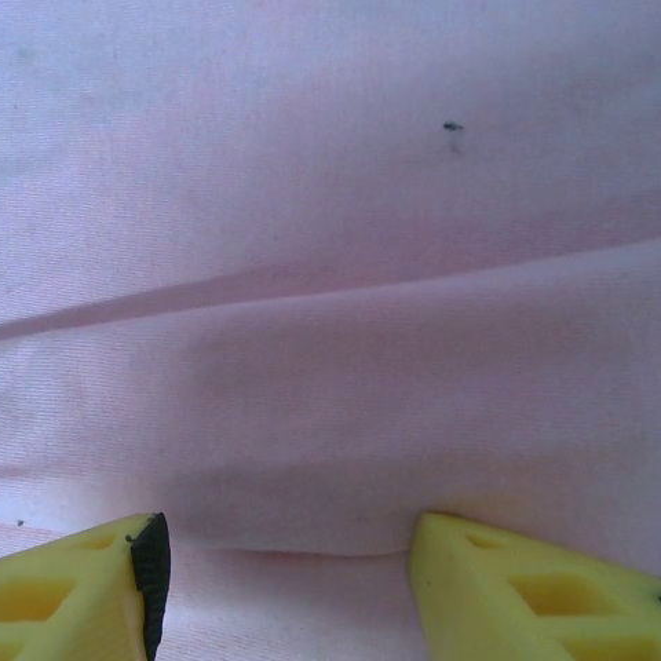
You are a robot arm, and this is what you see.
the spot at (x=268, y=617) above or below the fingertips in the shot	Below.
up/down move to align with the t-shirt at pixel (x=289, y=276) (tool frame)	Up: 3.8 cm.
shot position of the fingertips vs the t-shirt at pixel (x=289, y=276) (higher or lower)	Lower.
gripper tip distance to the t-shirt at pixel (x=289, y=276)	4.7 cm.
